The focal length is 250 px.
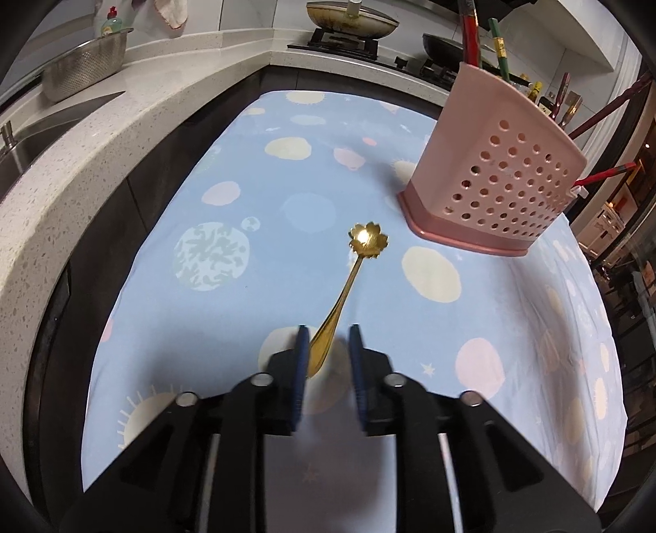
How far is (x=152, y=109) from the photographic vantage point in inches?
6.03

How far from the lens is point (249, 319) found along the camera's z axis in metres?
0.13

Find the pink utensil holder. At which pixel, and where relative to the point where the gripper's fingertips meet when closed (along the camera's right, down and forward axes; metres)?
(492, 185), offset (0.127, -0.097, 0.027)

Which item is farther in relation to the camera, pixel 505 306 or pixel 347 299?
pixel 505 306

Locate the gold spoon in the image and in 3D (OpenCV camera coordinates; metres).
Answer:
(345, 287), at (0.011, 0.013, 0.156)

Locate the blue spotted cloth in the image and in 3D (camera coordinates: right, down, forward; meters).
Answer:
(230, 312), at (-0.055, 0.026, 0.132)

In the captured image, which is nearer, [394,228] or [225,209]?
[225,209]

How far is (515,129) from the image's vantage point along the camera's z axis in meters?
0.12

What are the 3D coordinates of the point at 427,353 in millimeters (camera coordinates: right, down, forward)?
(62, 55, 143)

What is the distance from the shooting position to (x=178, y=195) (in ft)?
0.57

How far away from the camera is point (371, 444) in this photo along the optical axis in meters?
0.11

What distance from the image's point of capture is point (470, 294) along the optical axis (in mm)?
179

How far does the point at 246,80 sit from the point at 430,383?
0.53 m

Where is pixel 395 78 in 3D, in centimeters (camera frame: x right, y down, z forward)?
(16.6, -46.1, 47.9)

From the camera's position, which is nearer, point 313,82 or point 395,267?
point 395,267

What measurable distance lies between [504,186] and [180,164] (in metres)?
0.34

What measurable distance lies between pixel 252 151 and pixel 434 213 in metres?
0.18

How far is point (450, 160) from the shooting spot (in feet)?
0.51

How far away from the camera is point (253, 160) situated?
0.696 feet

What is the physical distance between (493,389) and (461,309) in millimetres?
67
